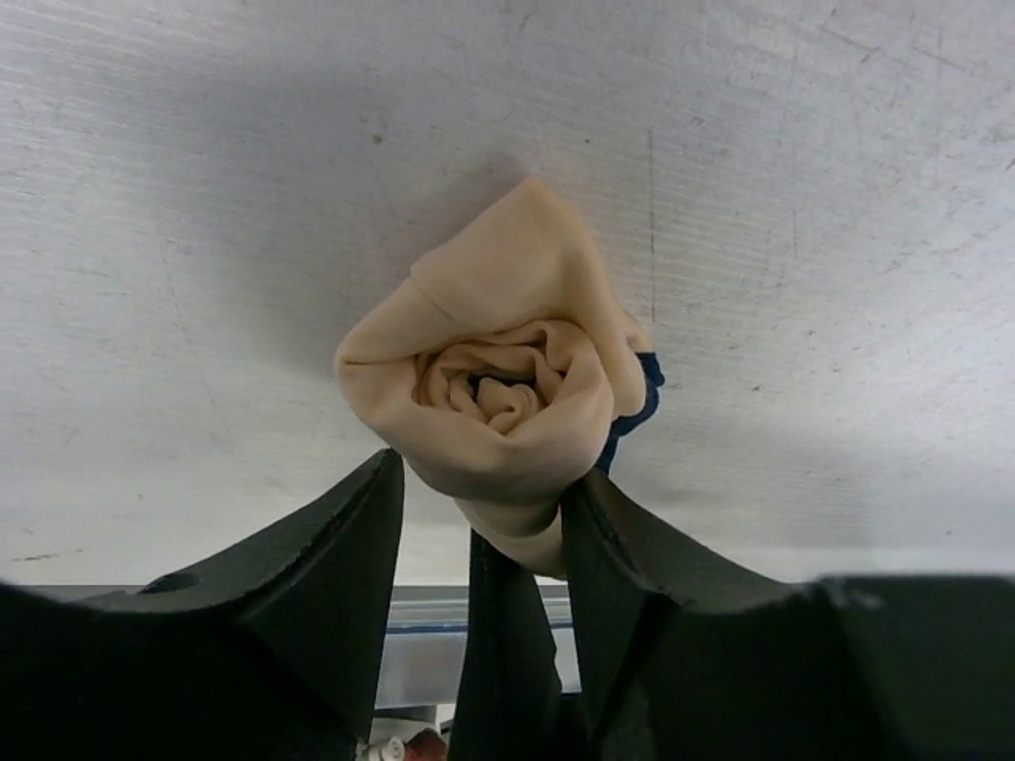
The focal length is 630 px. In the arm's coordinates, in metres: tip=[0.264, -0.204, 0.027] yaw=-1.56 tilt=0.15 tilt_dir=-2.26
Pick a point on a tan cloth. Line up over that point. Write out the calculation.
Tan cloth: pixel (513, 302)
Where the gripper would land: (483, 459)
Error right in the picture ≈ 0.008 m
Error up in the picture ≈ 0.052 m
Picture right, in the arm's axes = (cos(yaw), sin(yaw)) = (cos(-1.56), sin(-1.56)) = (0.011, -1.000)
Picture up, in the arm's axes = (-sin(yaw), cos(yaw)) = (1.000, 0.011)
Move = error right × picture right + error up × picture up = 0.008 × (0.011, -1.000) + 0.052 × (1.000, 0.011) = (0.052, -0.007) m
New position = tip + move = (0.264, -0.204) + (0.052, -0.007) = (0.316, -0.211) m
Distance to move = √(0.052² + (-0.007)²) = 0.052 m
Lined up already (within 0.02 m)? 0.052 ≥ 0.02, so no
